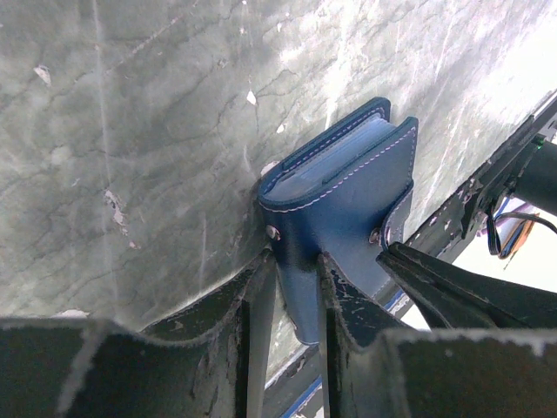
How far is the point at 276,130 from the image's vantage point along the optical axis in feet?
0.414

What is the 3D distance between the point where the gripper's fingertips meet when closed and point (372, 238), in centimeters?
4.2

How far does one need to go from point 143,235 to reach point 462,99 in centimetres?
19.5

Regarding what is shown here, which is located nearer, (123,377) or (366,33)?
(123,377)

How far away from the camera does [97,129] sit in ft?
0.292

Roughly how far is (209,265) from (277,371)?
11.7 cm

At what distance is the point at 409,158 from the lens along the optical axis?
15.8cm

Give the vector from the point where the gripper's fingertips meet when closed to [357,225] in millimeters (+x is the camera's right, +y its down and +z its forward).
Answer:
(26, -12, 4)

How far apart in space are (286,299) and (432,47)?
131mm

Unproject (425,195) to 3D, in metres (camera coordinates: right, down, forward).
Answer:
(0.100, -0.009, 0.248)

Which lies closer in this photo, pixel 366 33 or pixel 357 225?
pixel 366 33

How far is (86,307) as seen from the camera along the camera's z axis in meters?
0.111

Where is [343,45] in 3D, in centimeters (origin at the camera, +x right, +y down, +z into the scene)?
(2.2, -5.6, 12.7)

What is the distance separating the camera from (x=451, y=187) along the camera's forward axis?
0.279 metres

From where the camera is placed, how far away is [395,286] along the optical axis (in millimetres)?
294

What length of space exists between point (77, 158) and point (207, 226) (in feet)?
0.155

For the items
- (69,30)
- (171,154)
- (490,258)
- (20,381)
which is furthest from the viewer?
(490,258)

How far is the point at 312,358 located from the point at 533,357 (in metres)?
0.237

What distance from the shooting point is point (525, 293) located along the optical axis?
119 mm

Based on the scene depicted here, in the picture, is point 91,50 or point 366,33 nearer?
point 91,50

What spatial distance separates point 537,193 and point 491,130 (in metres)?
0.114

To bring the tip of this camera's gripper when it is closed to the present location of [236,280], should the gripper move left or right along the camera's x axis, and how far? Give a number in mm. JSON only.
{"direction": "left", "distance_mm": 19}

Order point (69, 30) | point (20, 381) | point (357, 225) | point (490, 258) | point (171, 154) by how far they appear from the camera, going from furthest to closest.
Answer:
point (490, 258), point (357, 225), point (171, 154), point (69, 30), point (20, 381)

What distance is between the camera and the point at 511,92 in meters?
0.268

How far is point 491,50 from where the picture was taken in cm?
20.8

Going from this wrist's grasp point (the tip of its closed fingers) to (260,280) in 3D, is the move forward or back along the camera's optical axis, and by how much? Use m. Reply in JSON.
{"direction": "back", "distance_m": 0.037}

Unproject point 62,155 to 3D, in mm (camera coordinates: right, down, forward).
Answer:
(-47, -12, 87)
